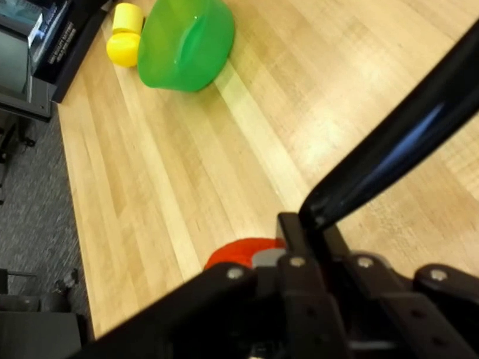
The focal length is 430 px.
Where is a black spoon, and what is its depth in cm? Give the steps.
Location: (418, 126)
Edge pixels: (424, 78), (468, 121)
Apparent size = √((468 - 424)² + (121 - 78)²) = 62 px
True size ≈ 1.4 cm
Depth = focal length × true size / apparent size = 430 × 1.4 / 62 = 9.7 cm
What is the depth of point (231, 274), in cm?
11.7
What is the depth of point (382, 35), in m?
0.30
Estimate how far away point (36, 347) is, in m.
2.41
